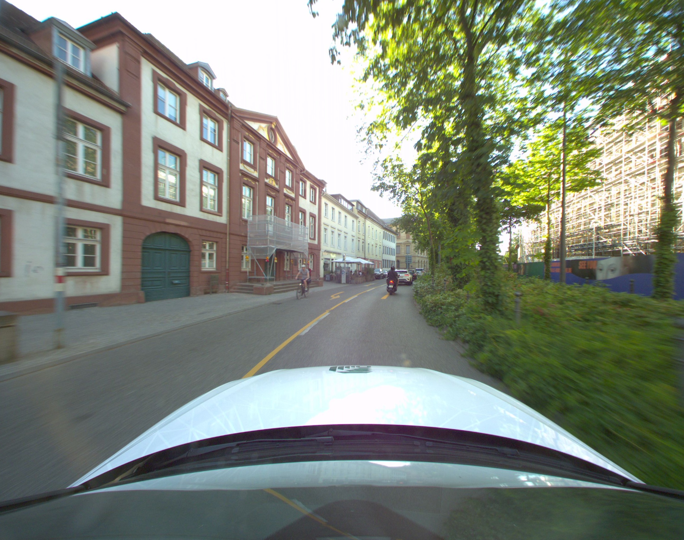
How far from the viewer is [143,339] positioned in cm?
582

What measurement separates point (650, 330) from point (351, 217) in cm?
3875

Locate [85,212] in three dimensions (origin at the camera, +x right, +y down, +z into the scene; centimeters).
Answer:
(-942, -198, 924)

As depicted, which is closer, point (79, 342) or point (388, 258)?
point (79, 342)

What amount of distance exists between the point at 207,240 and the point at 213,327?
8.93 meters

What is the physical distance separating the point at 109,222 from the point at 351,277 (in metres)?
20.4

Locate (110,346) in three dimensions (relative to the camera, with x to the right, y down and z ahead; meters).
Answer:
(-4.89, 1.59, 5.30)

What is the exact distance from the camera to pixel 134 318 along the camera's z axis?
8000 mm

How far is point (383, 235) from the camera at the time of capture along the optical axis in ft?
202

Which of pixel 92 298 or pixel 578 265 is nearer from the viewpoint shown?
pixel 92 298

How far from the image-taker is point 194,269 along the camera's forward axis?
13.6 metres

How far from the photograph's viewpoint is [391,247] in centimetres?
6871

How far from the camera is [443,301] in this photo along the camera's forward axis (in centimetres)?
760

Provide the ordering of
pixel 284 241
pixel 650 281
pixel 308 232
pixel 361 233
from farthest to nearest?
pixel 361 233
pixel 308 232
pixel 284 241
pixel 650 281

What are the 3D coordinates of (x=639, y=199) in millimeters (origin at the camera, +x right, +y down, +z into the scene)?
(27524, -6391, 24068)

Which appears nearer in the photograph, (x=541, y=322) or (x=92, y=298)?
(x=541, y=322)

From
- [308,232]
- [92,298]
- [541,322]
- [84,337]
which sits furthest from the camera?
[308,232]

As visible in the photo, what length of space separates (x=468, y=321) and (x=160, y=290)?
1318 centimetres

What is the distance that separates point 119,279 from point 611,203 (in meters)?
39.1

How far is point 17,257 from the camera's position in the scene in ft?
25.3

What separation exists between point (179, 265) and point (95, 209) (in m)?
4.16

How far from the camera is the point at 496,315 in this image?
5.28 m

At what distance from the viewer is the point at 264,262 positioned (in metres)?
18.8
